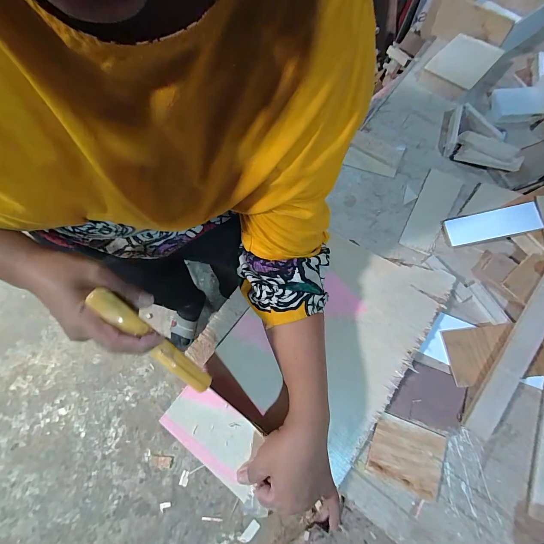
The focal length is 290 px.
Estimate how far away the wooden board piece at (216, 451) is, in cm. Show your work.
Opposite edges: (165, 411), (252, 494)
Actual size ≈ 15.0 cm
Size in the image = √((252 − 165)² + (494 − 411)²) = 120 px
Depth = focal length × actual size ÷ size in the image = 290 × 15.0 ÷ 120 = 36.2 cm
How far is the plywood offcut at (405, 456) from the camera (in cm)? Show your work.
Opposite edges: (369, 442), (441, 471)
Actual size ≈ 9.4 cm
Size in the image = √((441 − 369)² + (471 − 442)²) = 78 px
Depth = focal length × actual size ÷ size in the image = 290 × 9.4 ÷ 78 = 34.9 cm
